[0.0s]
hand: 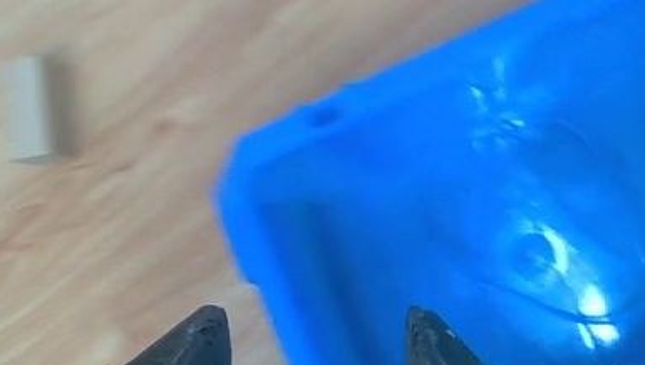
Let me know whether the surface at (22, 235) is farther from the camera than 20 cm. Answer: yep
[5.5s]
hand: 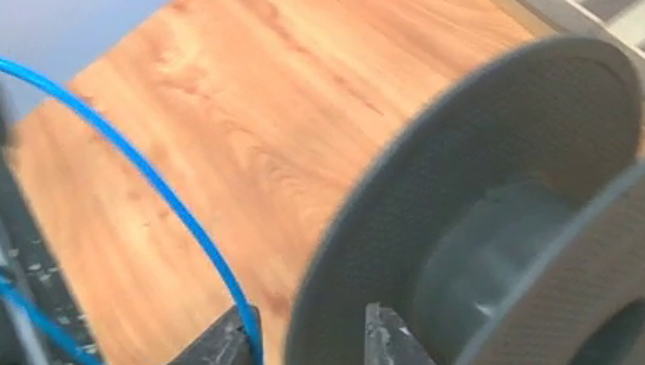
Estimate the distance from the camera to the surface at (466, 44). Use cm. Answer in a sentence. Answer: The surface at (466, 44) lies at roughly 51.0 cm from the camera.
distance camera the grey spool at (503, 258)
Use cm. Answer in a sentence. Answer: The grey spool at (503, 258) appears at a camera distance of 25.4 cm.
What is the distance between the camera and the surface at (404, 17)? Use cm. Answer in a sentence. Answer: The range from the camera to the surface at (404, 17) is 54.8 cm.
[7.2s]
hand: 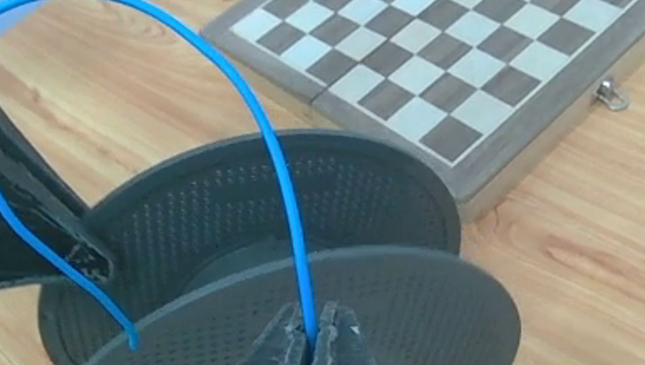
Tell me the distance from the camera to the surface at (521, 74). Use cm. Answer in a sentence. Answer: The photo places the surface at (521, 74) at a depth of 50.0 cm.
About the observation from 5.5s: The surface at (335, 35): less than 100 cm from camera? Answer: yep
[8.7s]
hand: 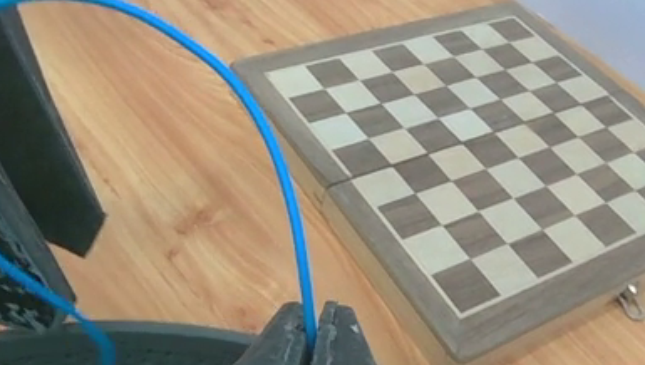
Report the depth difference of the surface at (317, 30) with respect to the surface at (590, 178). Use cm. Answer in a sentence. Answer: From the viewpoint, the surface at (317, 30) is farther than the surface at (590, 178) by approximately 12.7 cm.
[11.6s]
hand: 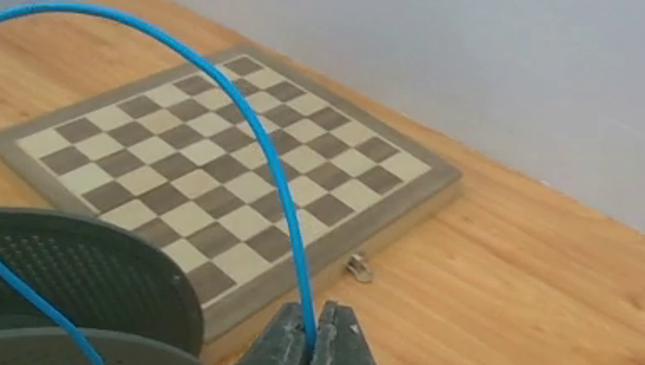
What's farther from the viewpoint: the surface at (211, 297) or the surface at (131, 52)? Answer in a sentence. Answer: Of the pair the surface at (211, 297) and the surface at (131, 52), the one farther out is the surface at (131, 52).
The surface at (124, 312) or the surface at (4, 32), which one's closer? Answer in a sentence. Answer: From the camera's viewpoint, the closer of the surface at (4, 32) and the surface at (124, 312) is the surface at (124, 312).
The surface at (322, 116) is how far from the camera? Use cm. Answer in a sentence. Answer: From where the picture was taken, the surface at (322, 116) is about 66.9 cm away.
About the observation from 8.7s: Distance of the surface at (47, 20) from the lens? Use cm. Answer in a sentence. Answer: Relative to the camera, the surface at (47, 20) sits at a depth of 58.8 cm.
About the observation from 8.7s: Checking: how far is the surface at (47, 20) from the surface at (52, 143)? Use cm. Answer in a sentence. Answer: The distance of the surface at (47, 20) from the surface at (52, 143) is about 44.7 cm.
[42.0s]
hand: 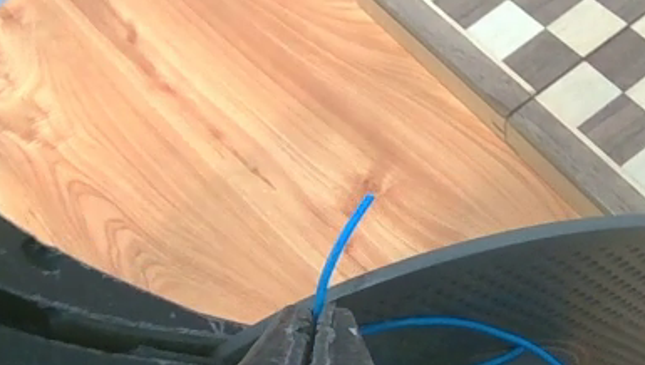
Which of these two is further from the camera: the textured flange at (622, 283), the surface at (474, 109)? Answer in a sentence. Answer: Comparing the textured flange at (622, 283) with the surface at (474, 109), the object at greater depth is the surface at (474, 109).
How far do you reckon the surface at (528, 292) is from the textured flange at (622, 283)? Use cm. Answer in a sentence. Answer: A straight line from the surface at (528, 292) to the textured flange at (622, 283) would be 2.6 cm long.
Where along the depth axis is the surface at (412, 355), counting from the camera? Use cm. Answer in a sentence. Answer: The camera's distance to the surface at (412, 355) comes out to 17.7 cm.
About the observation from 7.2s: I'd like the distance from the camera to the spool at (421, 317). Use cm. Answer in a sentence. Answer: The photo places the spool at (421, 317) at a depth of 26.0 cm.
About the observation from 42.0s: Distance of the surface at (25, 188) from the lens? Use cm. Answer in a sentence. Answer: The estimated depth of the surface at (25, 188) from the camera is 45.4 cm.
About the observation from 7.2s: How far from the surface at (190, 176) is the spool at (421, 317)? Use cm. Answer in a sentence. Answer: As the crow flies, the spool at (421, 317) to the surface at (190, 176) is 10.3 cm.
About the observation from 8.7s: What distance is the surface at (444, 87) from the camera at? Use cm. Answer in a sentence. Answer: Measured from the camera, the surface at (444, 87) is 55.6 cm away.
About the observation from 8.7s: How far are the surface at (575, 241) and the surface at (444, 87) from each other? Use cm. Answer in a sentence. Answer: A string stretched from the surface at (575, 241) to the surface at (444, 87) would measure 16.3 cm.
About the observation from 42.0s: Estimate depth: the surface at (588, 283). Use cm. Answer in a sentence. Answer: The camera sees the surface at (588, 283) at a depth of 17.0 cm.
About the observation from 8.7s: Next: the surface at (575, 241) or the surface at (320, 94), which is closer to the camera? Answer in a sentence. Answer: The surface at (575, 241) and the surface at (320, 94) differ in depth, and the closer of them is the surface at (575, 241).
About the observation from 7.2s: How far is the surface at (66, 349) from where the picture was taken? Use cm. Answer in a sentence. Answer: The surface at (66, 349) lies at roughly 27.4 cm from the camera.
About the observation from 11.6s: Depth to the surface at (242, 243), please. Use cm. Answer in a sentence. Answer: The camera sees the surface at (242, 243) at a depth of 52.6 cm.
